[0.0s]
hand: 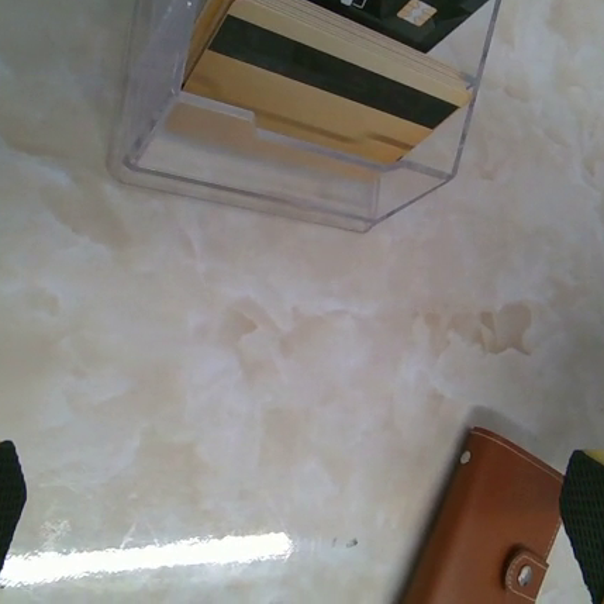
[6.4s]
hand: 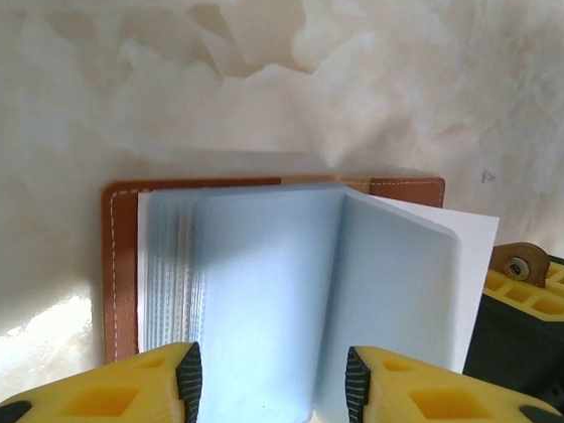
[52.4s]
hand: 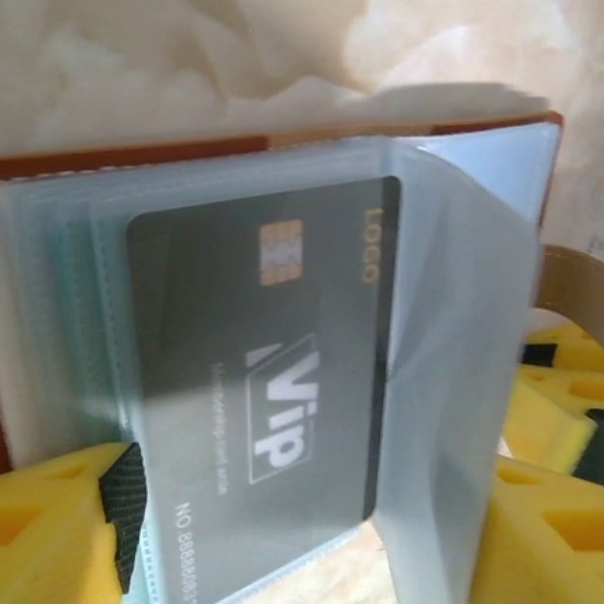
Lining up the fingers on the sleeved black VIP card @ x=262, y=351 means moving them 0.6 cm to the left and 1.4 cm up.
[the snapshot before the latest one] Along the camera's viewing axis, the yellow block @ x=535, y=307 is 15.4 cm out.
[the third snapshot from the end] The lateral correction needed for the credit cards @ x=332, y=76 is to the right.
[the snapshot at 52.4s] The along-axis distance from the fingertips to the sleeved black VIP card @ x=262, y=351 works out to 1.6 cm.
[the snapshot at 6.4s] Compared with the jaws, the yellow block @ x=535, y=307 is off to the right.
